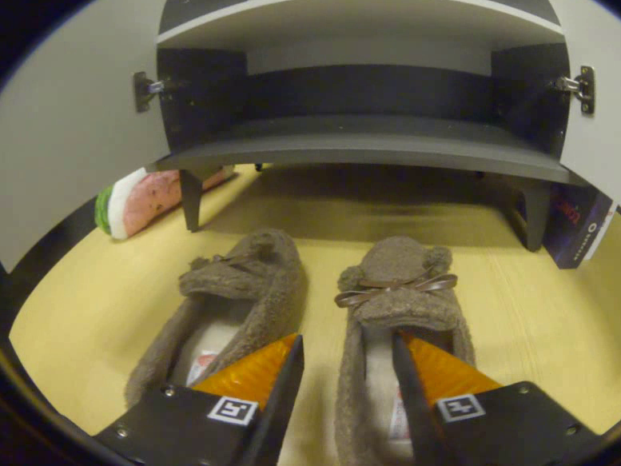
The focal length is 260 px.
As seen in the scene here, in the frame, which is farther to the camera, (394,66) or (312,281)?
(394,66)

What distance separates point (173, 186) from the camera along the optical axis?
1.268 feet

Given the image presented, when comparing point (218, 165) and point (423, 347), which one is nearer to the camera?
point (423, 347)

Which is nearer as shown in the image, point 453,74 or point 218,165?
point 218,165

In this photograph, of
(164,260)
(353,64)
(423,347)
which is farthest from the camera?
(353,64)

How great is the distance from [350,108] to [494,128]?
26.4cm

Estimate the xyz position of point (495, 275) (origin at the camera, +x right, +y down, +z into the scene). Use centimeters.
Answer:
(19.8, 5.3, 22.0)

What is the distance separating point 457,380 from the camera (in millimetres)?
76

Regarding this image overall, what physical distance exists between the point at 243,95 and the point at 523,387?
573mm

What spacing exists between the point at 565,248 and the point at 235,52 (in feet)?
2.078

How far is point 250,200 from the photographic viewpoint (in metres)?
0.413

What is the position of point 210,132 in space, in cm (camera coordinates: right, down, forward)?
(-17.0, -18.5, 36.9)

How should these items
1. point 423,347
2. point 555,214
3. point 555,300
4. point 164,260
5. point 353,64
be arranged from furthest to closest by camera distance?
point 353,64 > point 164,260 > point 555,214 > point 555,300 > point 423,347

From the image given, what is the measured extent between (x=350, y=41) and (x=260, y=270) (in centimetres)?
46.5

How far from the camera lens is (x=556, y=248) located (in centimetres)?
20.6

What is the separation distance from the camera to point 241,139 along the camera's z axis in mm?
297

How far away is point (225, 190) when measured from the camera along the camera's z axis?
46.3cm

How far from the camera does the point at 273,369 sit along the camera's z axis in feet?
0.344

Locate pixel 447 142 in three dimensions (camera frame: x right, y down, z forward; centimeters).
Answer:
(14.2, -11.0, 22.7)

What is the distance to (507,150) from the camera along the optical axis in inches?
8.05

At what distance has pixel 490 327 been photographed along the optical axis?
173 mm

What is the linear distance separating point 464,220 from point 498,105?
0.924 feet

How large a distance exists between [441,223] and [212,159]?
296 mm
